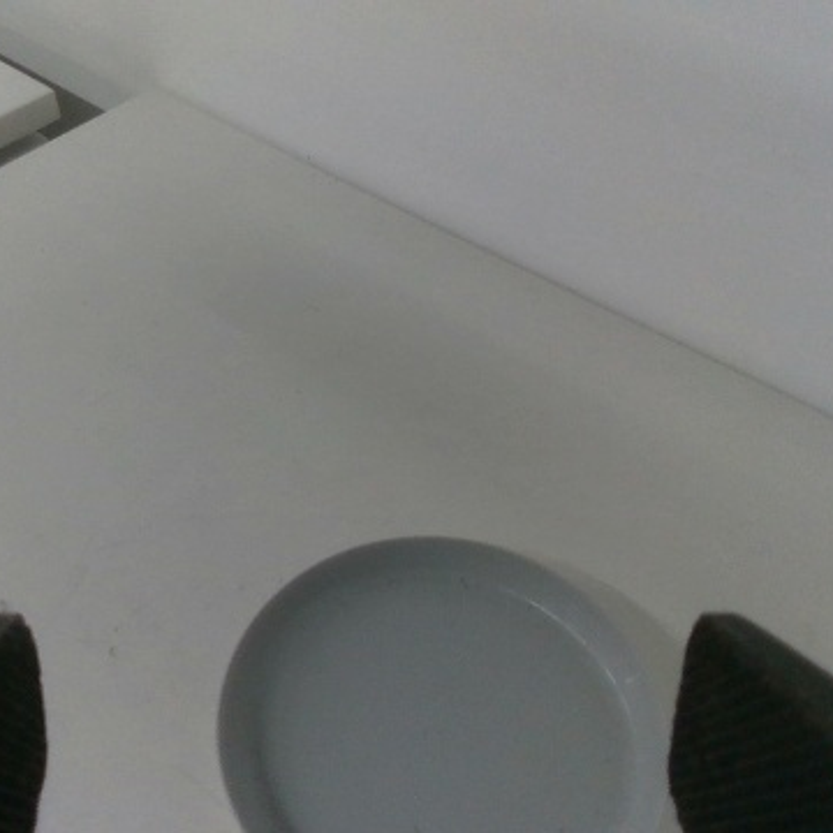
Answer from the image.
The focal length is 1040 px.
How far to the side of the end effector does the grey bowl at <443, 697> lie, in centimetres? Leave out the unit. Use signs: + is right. 5.6
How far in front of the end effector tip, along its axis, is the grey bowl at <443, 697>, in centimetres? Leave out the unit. 30.7
